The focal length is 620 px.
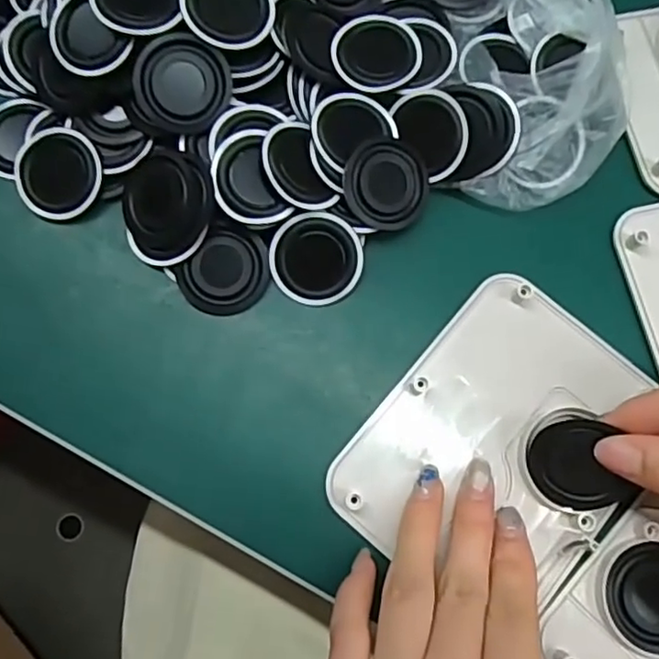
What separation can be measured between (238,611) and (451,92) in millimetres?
303

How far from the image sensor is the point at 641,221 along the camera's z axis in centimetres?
27.8

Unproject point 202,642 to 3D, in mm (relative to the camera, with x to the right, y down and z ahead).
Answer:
(-76, 188, 372)

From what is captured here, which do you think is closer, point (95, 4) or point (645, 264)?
point (95, 4)

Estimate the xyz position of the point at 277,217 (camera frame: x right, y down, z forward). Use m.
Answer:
(-0.021, -0.046, 0.257)

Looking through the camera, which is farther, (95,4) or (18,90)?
(18,90)

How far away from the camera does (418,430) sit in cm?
25.3

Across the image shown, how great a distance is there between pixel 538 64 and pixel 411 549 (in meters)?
0.212

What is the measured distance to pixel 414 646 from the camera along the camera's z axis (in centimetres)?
20.4

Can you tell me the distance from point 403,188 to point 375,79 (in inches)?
1.95

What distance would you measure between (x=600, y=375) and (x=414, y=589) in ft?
0.386

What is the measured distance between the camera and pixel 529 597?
0.723 ft

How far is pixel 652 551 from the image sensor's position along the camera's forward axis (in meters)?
0.242

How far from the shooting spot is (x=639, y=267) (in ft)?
0.895

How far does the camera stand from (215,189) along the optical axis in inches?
9.88

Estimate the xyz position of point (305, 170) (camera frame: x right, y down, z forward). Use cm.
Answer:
(-1.0, -6.6, 25.7)

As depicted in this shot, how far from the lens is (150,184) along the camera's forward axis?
0.262 metres

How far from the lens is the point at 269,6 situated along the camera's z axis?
0.263 meters

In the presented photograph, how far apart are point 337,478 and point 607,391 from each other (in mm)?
116

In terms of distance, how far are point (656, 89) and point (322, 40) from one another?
16.1cm
